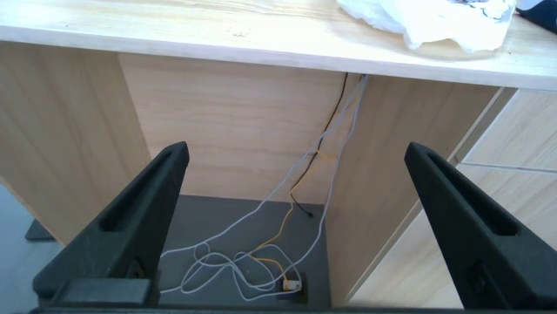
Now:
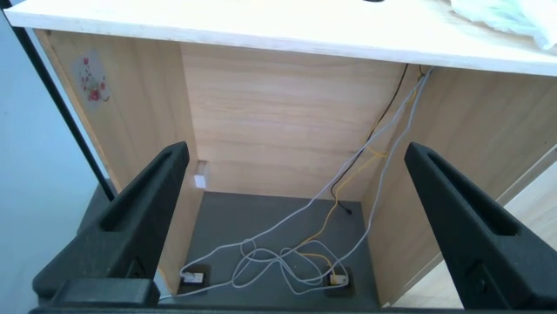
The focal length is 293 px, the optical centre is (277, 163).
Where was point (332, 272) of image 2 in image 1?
[284, 277]
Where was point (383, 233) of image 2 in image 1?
[335, 238]
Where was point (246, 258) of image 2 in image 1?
[198, 263]
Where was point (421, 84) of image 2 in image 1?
[362, 85]
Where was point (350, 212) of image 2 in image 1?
[311, 215]
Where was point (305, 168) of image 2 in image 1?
[261, 171]
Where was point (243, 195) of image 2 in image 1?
[202, 198]
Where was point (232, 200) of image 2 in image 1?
[191, 202]
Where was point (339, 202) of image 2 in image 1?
[299, 205]
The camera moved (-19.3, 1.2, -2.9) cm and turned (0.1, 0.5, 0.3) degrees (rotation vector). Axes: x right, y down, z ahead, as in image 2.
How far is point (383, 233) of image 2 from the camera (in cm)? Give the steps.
Same point in image 1: (335, 238)
Lens distortion: small
Without the rotation = (335, 238) rotated by (-0.1, -0.5, -0.3) degrees = (333, 238)
Disparity in x = 333 - 383 = -50 px
Pixels from centre = 333 - 277 = 56 px
Depth = (focal length · move right - pixels from centre · move ahead) / disparity = (293 · (-19.3) - 56 · (-2.9)) / (-50) = (-5654.9 - (-162.4)) / (-50) = -5492.5 / (-50) = 109.8 cm
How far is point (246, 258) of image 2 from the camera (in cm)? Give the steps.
Same point in image 1: (198, 263)
Lens distortion: small
Without the rotation = (198, 263) rotated by (-0.1, -0.5, -0.3) degrees = (196, 264)
Disparity in x = 196 - 246 = -50 px
Pixels from centre = 196 - 277 = -81 px
Depth = (focal length · move right - pixels from centre · move ahead) / disparity = (293 · (-19.3) - (-81) · (-2.9)) / (-50) = (-5654.9 - 234.9) / (-50) = -5889.8 / (-50) = 117.8 cm
